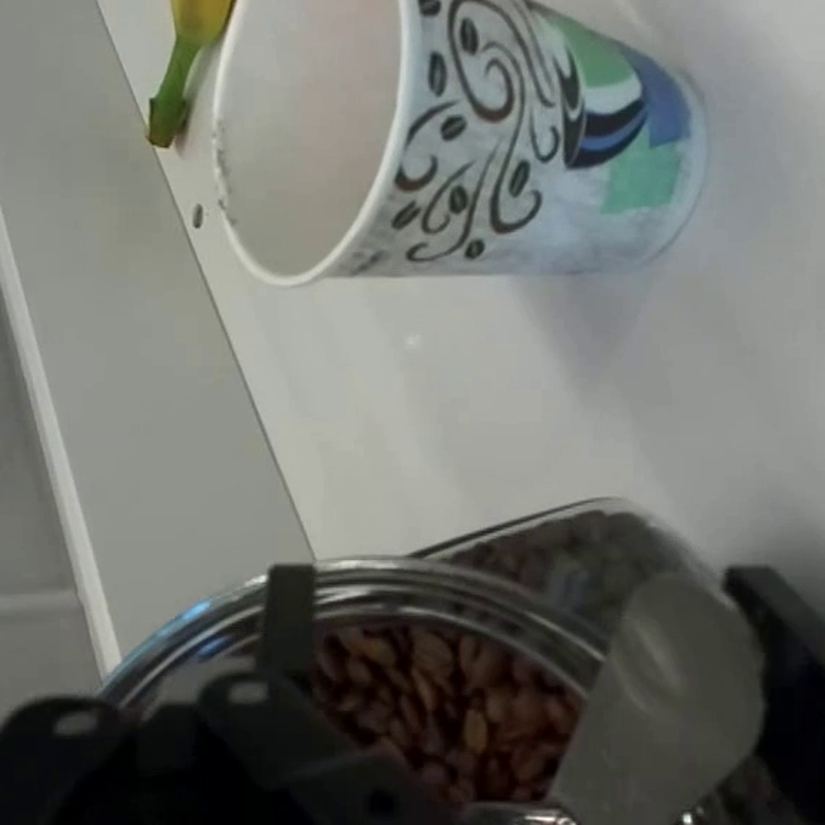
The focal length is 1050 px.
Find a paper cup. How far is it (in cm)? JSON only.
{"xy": [456, 138], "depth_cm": 22.9}
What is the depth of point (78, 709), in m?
0.117
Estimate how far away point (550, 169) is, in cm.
25.0
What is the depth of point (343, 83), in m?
0.282
